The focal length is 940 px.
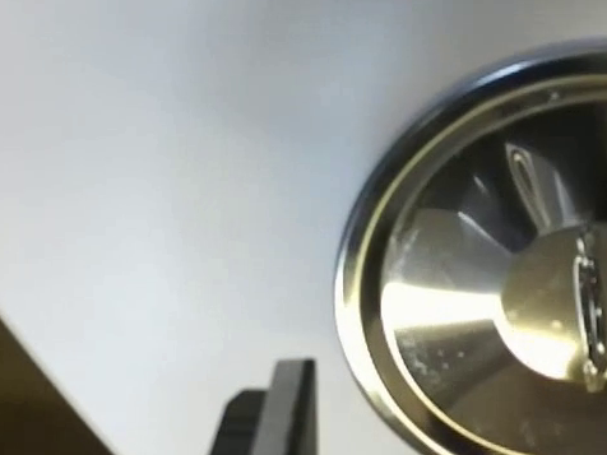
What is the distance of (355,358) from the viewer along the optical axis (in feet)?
0.645

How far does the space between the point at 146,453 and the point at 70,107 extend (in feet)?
0.270

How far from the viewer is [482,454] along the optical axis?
0.668 ft

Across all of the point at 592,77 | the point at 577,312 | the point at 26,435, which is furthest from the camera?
the point at 26,435

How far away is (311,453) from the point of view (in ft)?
0.450

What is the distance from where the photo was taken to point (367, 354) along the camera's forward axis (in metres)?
0.196

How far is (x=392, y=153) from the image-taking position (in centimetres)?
17.6

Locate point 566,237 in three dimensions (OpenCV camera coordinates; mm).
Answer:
(52, 2, 179)

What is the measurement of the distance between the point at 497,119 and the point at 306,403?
0.216 ft

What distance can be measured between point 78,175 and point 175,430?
0.063 meters

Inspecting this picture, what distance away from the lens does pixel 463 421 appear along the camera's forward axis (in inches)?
7.88

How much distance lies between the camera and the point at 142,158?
0.609 ft

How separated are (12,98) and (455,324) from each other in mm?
97

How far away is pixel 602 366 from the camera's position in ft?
0.624

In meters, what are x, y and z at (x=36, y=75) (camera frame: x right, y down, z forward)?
(-0.049, -0.028, 0.182)

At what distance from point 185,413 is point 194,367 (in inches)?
0.51

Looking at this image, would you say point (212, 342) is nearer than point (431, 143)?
No

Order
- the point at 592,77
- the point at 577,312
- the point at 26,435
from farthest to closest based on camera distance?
the point at 26,435 > the point at 577,312 > the point at 592,77

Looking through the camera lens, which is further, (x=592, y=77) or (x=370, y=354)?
(x=370, y=354)

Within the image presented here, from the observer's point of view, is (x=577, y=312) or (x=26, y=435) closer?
(x=577, y=312)

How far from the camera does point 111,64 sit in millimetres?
179

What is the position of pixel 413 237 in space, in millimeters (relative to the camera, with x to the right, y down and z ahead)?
(22, 2, 183)
